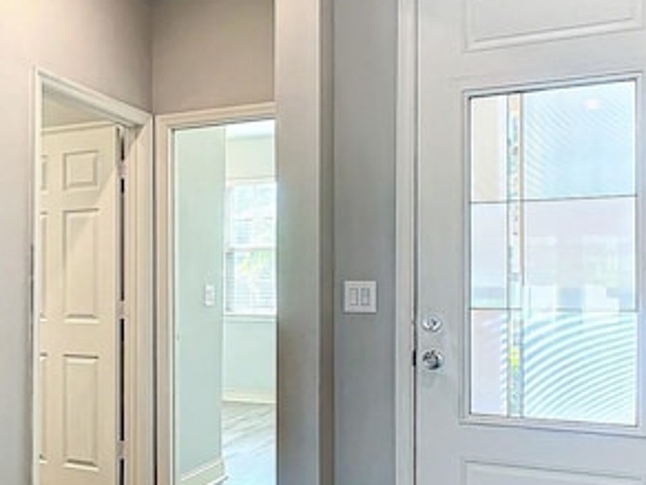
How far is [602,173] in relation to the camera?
2.76m

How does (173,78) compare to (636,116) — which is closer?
(636,116)

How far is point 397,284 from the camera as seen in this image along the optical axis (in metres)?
2.92

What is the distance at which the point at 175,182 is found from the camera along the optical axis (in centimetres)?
399

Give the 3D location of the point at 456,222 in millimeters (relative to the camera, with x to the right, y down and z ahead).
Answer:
(484, -68, 2890)

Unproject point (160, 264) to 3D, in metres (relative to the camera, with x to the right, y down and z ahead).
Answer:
(-0.87, 0.12, 3.88)

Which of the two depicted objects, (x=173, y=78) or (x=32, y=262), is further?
(x=173, y=78)

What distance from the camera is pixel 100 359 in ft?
12.7

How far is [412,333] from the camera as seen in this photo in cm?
290

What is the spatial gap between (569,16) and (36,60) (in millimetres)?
2080

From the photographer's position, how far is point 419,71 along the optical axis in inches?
117

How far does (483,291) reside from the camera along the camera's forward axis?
2862 mm

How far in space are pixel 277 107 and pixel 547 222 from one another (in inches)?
42.5

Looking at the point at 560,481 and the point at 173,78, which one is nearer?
the point at 560,481

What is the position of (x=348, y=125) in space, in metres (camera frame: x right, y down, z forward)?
(0.09, -0.46, 3.04)

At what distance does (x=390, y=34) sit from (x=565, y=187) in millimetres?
881

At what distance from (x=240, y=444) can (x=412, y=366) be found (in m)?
3.26

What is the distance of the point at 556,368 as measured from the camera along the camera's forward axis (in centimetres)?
278

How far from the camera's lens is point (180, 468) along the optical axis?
4105mm

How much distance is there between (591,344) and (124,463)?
2.41 m

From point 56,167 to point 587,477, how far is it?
299 cm
